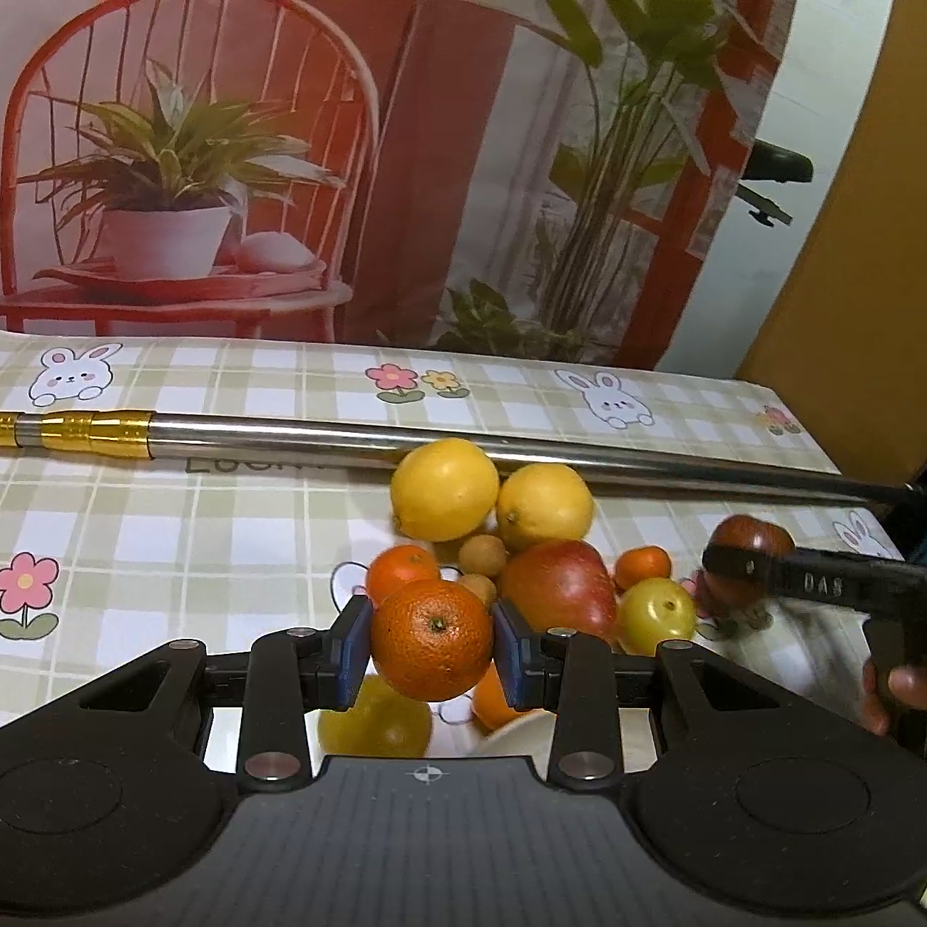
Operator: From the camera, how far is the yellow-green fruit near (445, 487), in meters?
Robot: 0.278
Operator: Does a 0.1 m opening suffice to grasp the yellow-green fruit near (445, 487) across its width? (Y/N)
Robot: Y.
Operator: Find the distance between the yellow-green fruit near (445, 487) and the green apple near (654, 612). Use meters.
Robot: 0.129
